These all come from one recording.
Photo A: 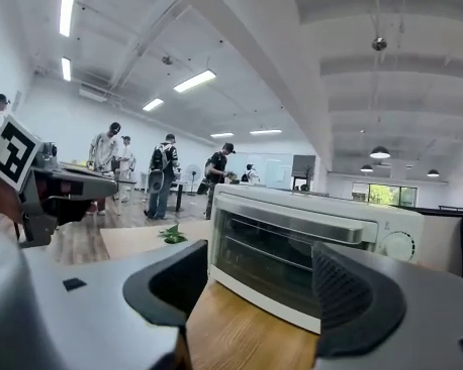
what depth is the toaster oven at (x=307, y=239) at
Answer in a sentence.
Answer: Seen from the camera, the toaster oven at (x=307, y=239) lies at a depth of 0.8 feet.
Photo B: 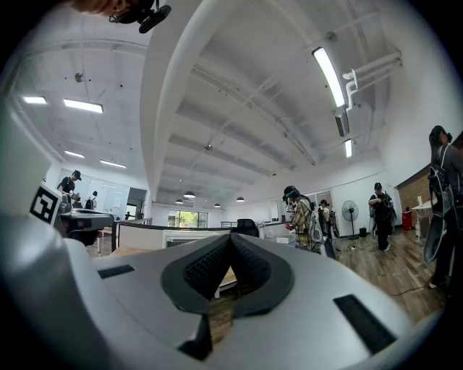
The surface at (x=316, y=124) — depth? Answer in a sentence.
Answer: The surface at (x=316, y=124) is at a depth of 7.7 feet.
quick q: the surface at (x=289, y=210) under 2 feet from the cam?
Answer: no
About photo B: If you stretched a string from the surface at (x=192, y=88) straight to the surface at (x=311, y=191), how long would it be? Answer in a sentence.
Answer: A straight line from the surface at (x=192, y=88) to the surface at (x=311, y=191) would be 17.9 feet long.
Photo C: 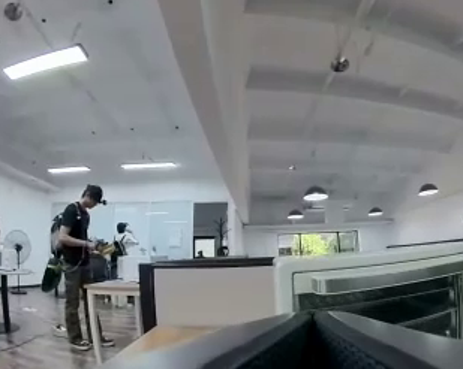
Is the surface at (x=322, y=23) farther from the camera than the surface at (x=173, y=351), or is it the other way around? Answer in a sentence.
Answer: Given the surface at (x=322, y=23) and the surface at (x=173, y=351), the farther one from the lens is the surface at (x=322, y=23).
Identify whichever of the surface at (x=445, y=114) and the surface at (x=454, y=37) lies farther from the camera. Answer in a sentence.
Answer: Comparing how far the surface at (x=445, y=114) and the surface at (x=454, y=37) are from the camera, the farther is the surface at (x=445, y=114).
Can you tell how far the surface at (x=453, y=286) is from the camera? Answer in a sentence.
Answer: The surface at (x=453, y=286) appears at a camera distance of 0.8 feet.
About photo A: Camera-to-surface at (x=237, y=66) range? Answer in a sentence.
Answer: The surface at (x=237, y=66) appears at a camera distance of 9.2 feet.
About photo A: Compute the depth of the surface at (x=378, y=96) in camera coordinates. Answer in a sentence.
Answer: The depth at the surface at (x=378, y=96) is 7.2 feet.
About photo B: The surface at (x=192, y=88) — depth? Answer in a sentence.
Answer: The camera sees the surface at (x=192, y=88) at a depth of 5.8 feet.
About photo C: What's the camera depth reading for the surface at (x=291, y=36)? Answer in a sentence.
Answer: Measured from the camera, the surface at (x=291, y=36) is 8.3 feet away.
